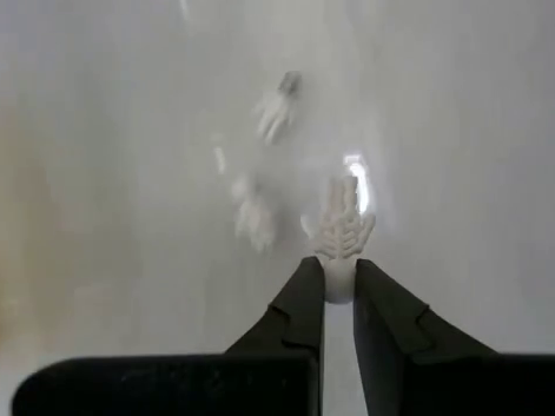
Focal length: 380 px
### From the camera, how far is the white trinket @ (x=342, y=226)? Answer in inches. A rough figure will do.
Depth: 4 in.

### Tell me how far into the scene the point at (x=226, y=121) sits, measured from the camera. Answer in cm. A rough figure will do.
20 cm from the camera.

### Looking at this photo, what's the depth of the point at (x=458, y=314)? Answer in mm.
It's 189 mm away.

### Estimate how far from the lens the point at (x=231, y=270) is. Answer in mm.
About 196 mm.

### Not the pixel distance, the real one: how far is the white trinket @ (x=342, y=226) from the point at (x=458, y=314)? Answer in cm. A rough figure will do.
Roughly 12 cm.

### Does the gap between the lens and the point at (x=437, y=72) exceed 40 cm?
No.

